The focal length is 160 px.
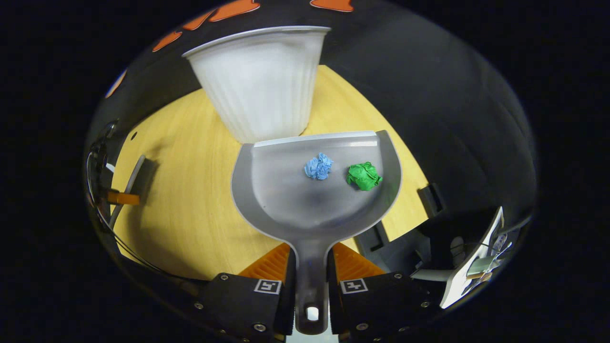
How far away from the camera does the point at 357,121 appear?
30.4 centimetres

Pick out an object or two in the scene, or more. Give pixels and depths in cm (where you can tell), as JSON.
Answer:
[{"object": "broom", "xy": [130, 181]}, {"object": "green paper ball", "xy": [363, 176], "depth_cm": 15.4}, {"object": "white stand", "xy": [458, 283]}, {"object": "white ribbed garbage bin", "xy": [259, 81]}, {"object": "grey dustpan", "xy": [286, 200], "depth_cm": 17.3}, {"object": "blue paper ball", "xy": [318, 166], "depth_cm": 17.6}]

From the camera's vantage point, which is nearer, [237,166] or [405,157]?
[237,166]

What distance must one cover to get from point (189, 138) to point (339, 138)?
0.344 meters

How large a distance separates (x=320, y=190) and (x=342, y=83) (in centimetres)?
41.5

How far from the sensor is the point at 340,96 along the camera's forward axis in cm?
34.8

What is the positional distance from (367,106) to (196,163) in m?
0.424

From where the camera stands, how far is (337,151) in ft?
0.600

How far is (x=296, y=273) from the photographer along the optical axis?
0.282 feet

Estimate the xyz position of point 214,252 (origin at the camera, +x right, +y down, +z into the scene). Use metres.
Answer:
(-0.146, 0.139, 0.182)

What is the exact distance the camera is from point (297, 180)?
18.1cm

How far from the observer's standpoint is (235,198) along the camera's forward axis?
0.148 metres

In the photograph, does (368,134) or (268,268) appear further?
(368,134)

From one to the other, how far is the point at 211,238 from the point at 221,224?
0.116 feet

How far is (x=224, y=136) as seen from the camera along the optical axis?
285 millimetres

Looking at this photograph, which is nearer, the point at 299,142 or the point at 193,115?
the point at 299,142

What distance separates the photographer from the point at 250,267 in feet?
0.283

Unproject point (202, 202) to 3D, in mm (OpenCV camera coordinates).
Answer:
(-180, 53, 218)
